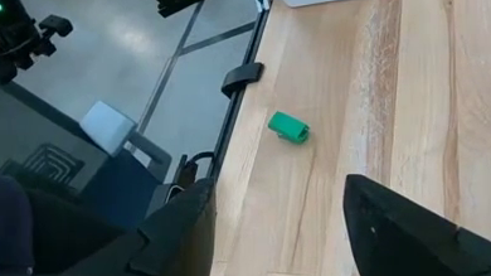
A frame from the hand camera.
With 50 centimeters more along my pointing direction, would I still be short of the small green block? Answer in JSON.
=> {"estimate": false}
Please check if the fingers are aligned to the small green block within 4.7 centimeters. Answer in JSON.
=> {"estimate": false}
